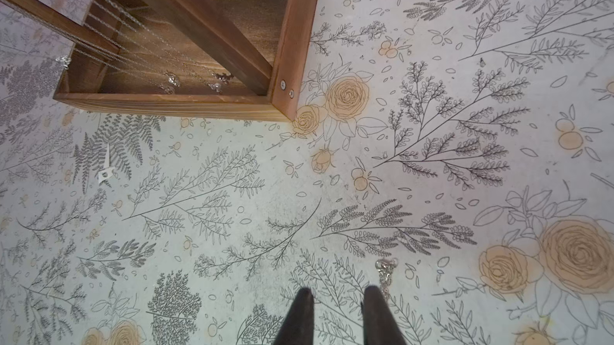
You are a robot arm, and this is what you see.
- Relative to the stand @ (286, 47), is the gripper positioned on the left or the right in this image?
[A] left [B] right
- B
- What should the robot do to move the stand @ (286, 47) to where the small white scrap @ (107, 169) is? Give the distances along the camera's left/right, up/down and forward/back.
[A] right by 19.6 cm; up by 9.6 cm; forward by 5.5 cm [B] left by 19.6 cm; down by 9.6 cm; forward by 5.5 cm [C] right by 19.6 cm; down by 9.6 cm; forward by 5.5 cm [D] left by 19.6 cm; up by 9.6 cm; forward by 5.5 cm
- B
